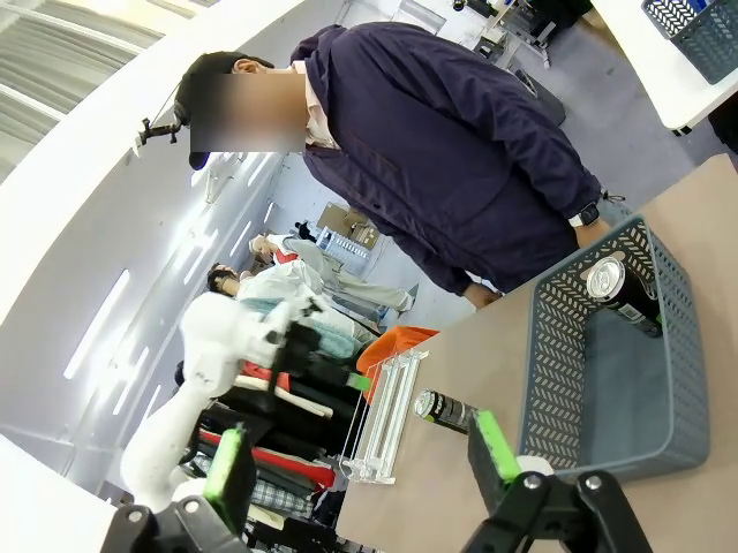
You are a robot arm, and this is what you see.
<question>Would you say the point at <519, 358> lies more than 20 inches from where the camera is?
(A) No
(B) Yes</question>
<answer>B</answer>
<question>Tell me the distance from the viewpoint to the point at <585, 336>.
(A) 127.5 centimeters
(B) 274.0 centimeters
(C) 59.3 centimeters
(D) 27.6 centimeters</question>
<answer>C</answer>
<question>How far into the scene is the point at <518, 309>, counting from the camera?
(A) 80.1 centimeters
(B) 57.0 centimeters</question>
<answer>A</answer>
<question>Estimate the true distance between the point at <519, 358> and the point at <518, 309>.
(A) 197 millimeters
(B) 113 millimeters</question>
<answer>B</answer>
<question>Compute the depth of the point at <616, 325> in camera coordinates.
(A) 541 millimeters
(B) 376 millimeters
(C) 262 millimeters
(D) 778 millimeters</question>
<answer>A</answer>
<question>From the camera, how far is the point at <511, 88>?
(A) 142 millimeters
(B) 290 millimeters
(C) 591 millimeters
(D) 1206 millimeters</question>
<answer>C</answer>
